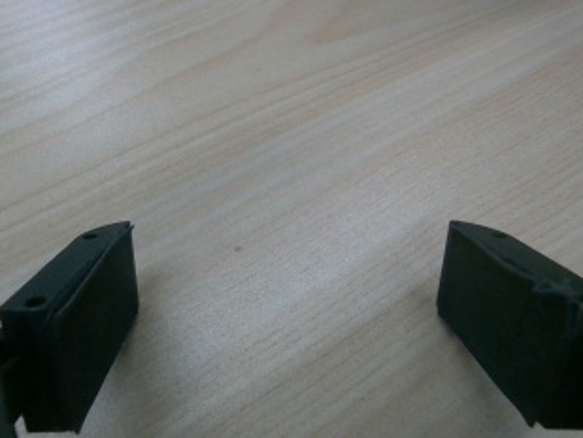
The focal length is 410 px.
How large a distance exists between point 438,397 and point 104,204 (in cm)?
10.1

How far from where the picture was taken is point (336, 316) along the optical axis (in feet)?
0.346

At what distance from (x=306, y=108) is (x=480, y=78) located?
0.217ft

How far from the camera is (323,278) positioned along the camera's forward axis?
110mm

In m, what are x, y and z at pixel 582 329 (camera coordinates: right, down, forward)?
(0.044, 0.017, 0.065)

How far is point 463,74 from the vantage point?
0.154m

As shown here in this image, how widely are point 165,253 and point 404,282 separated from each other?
65 millimetres

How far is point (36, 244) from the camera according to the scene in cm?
10.6

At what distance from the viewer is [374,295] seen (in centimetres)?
10.9

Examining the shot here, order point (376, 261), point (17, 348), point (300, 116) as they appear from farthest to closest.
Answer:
1. point (300, 116)
2. point (376, 261)
3. point (17, 348)

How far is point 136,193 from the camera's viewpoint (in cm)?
11.7

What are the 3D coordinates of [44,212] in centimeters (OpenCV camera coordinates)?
(-7.0, -0.2, 11.1)

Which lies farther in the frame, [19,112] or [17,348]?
[19,112]

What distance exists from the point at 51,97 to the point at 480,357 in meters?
0.146

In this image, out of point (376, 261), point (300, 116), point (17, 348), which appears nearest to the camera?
point (17, 348)

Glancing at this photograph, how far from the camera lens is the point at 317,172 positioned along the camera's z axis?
12.7 cm

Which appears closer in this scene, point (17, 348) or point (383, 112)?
point (17, 348)

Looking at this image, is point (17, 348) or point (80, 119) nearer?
point (17, 348)

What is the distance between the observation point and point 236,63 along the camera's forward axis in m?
0.147

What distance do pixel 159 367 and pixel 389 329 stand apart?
5.7 cm

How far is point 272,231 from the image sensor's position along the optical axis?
4.55 inches

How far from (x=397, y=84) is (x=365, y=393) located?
0.105 m

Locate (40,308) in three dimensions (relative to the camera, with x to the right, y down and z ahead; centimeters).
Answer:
(-3.7, 1.3, 5.7)
